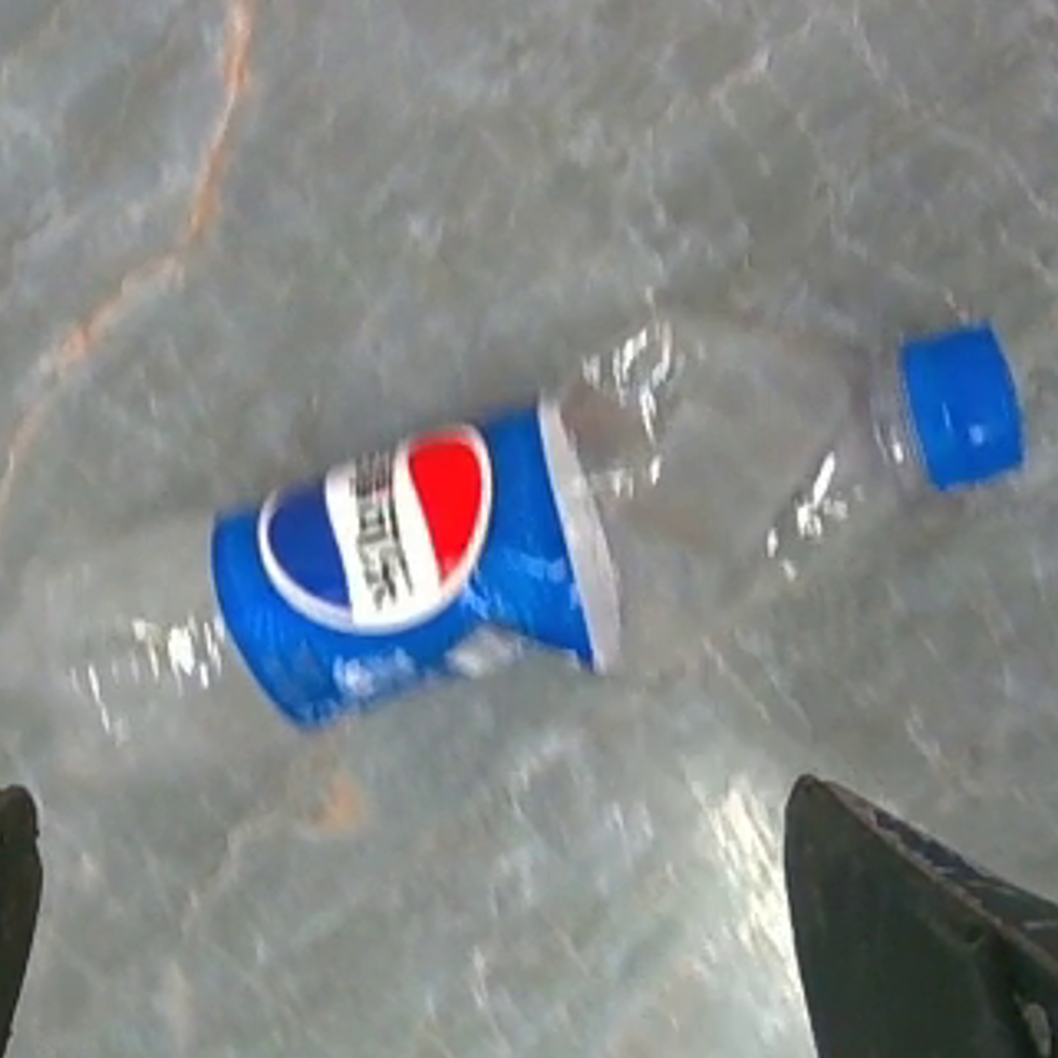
[request] Next: overall length of the blue cap. A rough figure will do.
[reply] It comes to about 3 cm.
[request] The blue cap: how wide? A rough figure will do.
[reply] Looks like 2 cm.
[request] Can you tell how far the blue cap is from the camera? A rough figure will do.
[reply] That's 24 cm.
